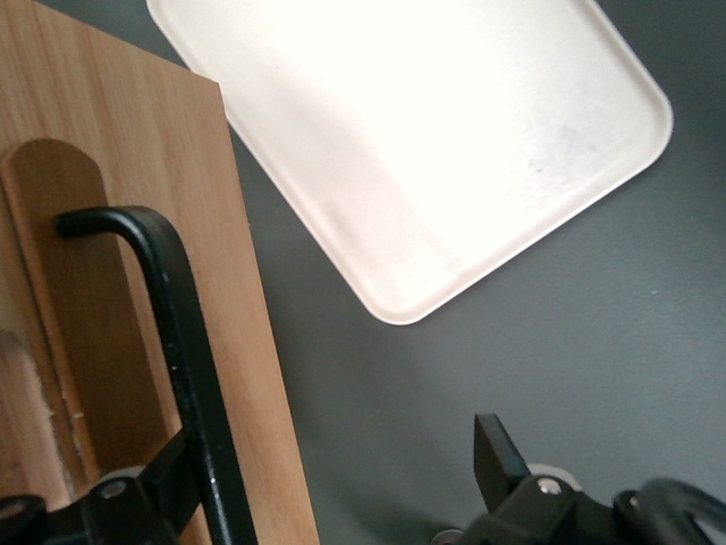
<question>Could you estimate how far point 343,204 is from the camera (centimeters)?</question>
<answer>Approx. 38.4cm.</answer>
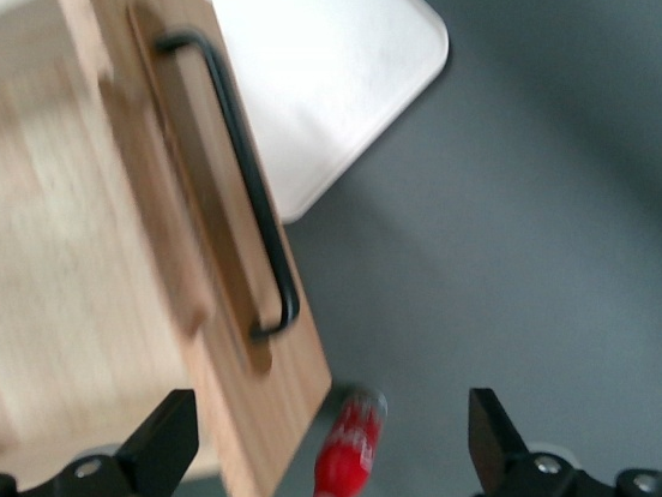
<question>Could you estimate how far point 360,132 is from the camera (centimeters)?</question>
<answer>Approx. 48.6cm.</answer>
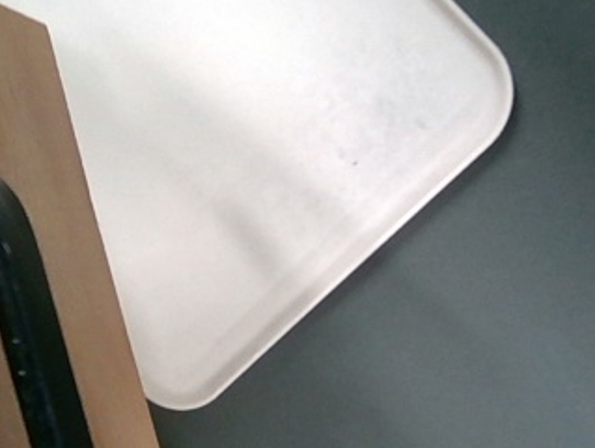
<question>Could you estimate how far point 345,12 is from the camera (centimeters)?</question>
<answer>Approx. 39.0cm.</answer>
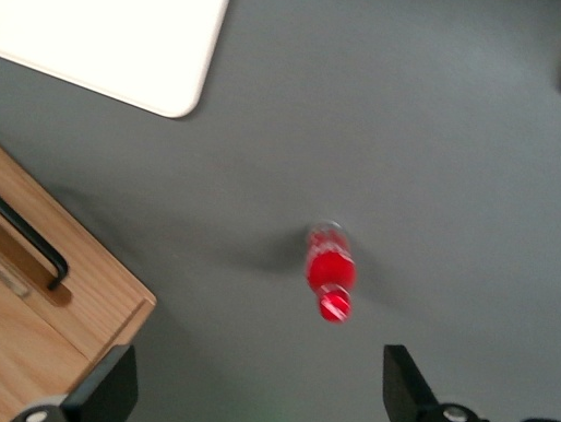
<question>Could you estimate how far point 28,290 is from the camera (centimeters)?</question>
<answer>Approx. 42.6cm.</answer>
